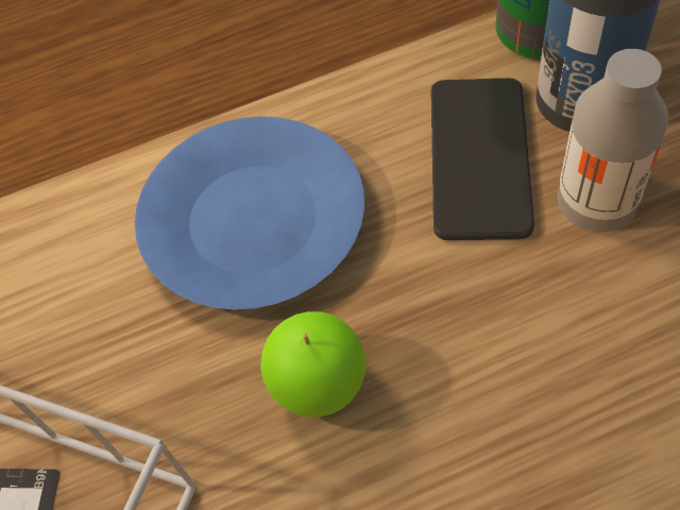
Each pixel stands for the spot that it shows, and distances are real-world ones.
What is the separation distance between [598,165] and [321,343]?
202 mm

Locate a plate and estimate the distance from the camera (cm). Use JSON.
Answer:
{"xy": [249, 213], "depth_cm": 62.8}

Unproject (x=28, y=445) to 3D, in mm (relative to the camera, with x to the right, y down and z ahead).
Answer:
(-197, 120, 556)

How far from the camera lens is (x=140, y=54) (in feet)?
5.84

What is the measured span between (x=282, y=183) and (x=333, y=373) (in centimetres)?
18.3

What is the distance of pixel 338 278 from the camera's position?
0.60m

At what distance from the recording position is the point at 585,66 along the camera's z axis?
0.58 m

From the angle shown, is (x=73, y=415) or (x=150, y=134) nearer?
(x=73, y=415)

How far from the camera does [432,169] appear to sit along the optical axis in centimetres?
63.0

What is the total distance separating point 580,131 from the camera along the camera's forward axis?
0.53 m

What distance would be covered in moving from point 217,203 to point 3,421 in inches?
8.04

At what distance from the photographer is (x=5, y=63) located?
5.919 ft

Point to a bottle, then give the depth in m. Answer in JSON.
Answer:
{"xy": [613, 143], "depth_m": 0.521}

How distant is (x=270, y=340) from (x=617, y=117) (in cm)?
24.2

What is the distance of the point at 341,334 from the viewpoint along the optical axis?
20.38 inches

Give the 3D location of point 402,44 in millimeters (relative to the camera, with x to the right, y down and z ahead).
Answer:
(122, -415, 1731)

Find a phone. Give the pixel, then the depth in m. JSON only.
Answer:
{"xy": [480, 160], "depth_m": 0.628}

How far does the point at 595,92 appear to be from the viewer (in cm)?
52.4

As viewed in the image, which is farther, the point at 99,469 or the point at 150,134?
the point at 150,134

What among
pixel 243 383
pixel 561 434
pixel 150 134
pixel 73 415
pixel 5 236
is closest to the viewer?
pixel 73 415
